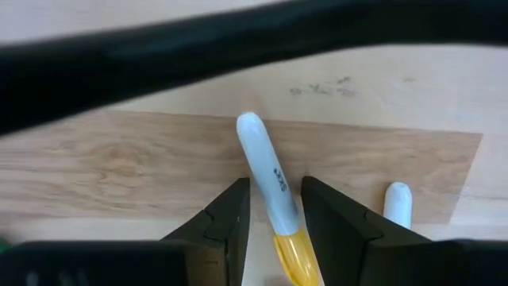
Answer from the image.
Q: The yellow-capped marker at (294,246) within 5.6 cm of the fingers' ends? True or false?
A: true
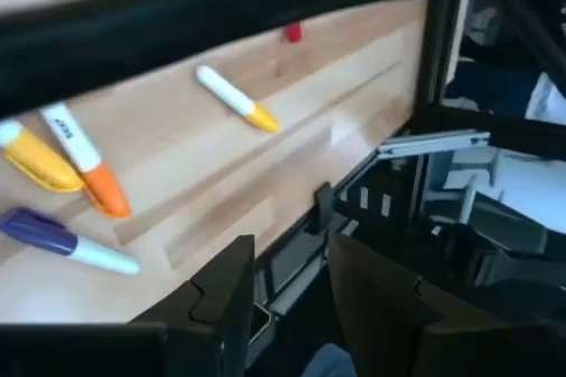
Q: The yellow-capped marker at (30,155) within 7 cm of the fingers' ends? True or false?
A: false
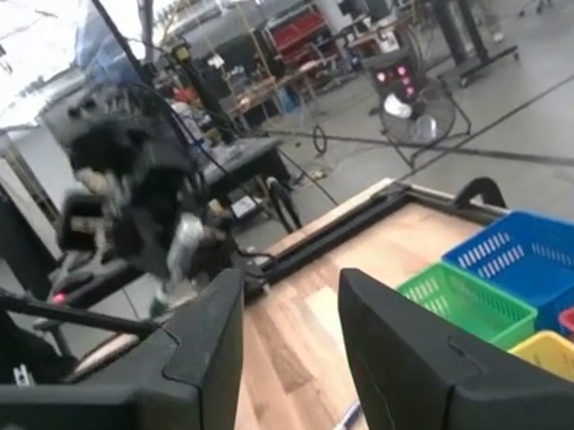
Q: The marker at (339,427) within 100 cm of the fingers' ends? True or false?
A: true
